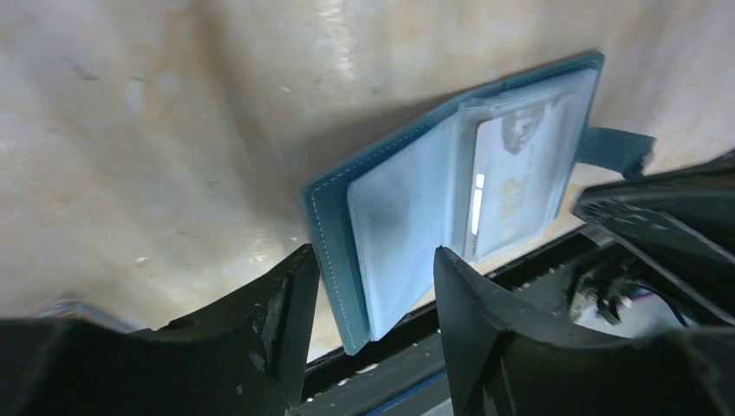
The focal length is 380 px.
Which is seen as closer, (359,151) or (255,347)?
(255,347)

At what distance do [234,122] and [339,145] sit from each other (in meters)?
0.039

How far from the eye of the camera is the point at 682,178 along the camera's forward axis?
0.526 feet

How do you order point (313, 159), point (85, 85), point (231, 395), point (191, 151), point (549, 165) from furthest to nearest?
point (549, 165) > point (313, 159) > point (191, 151) > point (85, 85) > point (231, 395)

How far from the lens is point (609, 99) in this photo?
0.199 metres

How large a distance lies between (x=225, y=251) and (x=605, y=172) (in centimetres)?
23.3

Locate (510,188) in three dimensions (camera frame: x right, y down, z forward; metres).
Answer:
(0.066, -0.009, 0.180)

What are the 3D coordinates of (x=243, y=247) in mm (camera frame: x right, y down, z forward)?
(-52, 16, 149)

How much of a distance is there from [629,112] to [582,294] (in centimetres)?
17.4

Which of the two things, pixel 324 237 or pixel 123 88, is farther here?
pixel 324 237

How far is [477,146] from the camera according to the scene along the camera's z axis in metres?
0.154

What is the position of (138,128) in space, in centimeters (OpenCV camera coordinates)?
(-6.9, -2.3, 10.8)

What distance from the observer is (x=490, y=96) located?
0.154 metres

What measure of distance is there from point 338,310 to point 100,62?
114mm

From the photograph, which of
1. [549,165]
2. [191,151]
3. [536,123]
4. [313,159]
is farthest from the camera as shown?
[549,165]

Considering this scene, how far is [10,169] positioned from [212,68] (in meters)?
0.060

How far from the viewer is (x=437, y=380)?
0.303 m

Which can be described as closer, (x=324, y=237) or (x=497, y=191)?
(x=324, y=237)

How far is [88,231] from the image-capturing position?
0.391ft

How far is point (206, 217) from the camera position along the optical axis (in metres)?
0.135

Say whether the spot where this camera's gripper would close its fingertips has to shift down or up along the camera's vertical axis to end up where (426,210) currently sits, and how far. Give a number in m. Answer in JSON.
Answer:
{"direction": "up", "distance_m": 0.018}

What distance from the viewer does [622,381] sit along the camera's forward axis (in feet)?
0.127

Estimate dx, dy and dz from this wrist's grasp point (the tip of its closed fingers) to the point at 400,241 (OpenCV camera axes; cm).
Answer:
(1.1, -0.6, 0.4)

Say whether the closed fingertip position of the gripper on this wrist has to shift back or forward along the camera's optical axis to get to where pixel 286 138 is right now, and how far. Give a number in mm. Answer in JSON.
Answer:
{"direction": "back", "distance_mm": 18}

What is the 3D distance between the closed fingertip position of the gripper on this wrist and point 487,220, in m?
0.069

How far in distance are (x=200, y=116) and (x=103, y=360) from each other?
9.2 cm

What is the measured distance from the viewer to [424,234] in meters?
0.165
